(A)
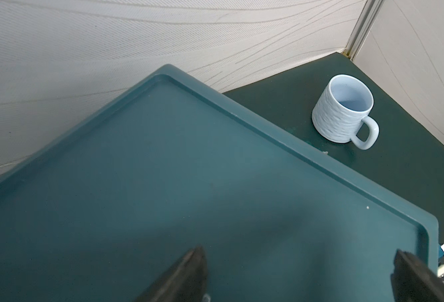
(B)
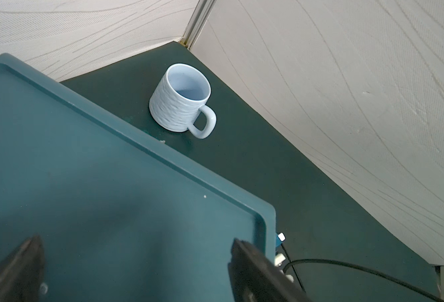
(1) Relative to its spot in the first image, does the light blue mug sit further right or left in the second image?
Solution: Left
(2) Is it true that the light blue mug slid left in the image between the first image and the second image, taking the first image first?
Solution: Yes
